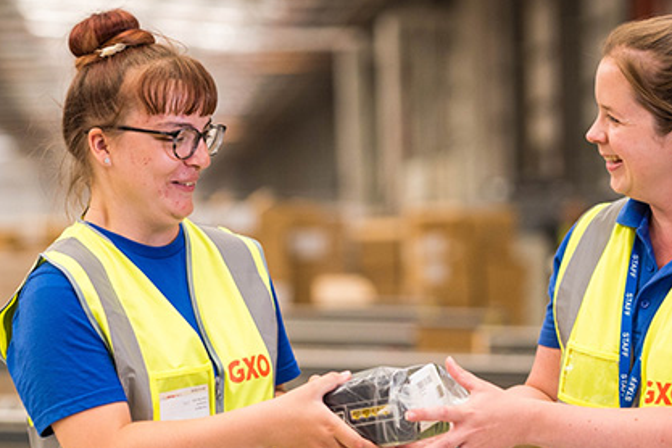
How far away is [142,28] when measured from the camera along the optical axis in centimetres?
170

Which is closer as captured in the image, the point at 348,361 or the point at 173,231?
the point at 173,231

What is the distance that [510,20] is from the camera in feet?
50.9

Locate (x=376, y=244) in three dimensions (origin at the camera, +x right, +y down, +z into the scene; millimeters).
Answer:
(346, 176, 8851)

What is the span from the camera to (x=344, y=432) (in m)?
1.46

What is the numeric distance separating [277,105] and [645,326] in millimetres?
25867

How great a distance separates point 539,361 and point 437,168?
15567 mm

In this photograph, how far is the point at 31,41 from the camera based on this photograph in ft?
53.9

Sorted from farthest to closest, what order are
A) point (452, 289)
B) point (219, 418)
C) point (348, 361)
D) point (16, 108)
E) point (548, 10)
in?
point (16, 108) > point (548, 10) > point (452, 289) > point (348, 361) > point (219, 418)

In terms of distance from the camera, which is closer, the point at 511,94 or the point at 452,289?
the point at 452,289

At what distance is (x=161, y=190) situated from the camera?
1.61 metres

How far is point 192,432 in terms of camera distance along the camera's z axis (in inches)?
56.0

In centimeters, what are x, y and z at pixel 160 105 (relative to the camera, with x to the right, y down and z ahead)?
(-28, -19, 159)

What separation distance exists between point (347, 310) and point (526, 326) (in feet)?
5.62

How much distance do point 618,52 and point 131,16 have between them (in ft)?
2.56

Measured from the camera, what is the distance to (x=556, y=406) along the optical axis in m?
1.49

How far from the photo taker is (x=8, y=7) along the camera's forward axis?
14.6 m

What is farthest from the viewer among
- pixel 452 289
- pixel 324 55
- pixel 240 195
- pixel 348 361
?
pixel 240 195

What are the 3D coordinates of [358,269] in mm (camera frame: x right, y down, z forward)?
(195, 403, 8909)

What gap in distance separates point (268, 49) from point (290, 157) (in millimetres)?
15033

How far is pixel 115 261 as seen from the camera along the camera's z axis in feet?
5.13

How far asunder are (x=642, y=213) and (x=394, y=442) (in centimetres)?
59

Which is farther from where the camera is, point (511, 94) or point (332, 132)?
point (332, 132)
